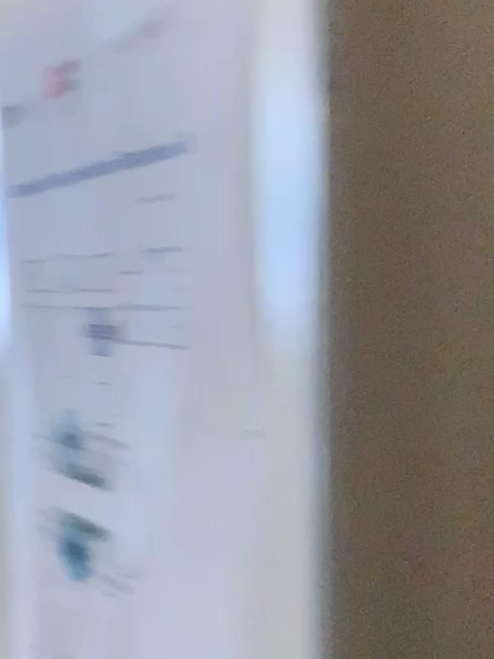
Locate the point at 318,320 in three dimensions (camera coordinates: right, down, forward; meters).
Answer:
(0.06, -0.01, 1.12)

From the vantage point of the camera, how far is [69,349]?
68.2 inches

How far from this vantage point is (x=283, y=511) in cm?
120

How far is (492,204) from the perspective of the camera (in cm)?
139

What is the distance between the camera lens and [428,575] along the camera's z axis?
1483 millimetres

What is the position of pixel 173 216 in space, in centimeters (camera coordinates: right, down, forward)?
(-8, -13, 139)

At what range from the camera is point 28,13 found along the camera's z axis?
1.82 m

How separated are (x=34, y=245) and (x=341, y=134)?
601mm

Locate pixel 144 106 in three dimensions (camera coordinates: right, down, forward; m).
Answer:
(-0.12, -0.26, 1.45)

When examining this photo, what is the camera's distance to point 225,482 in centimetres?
131

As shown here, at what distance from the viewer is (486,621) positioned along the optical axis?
142 centimetres

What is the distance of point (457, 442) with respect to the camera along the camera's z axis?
4.75ft

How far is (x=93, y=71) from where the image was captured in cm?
160
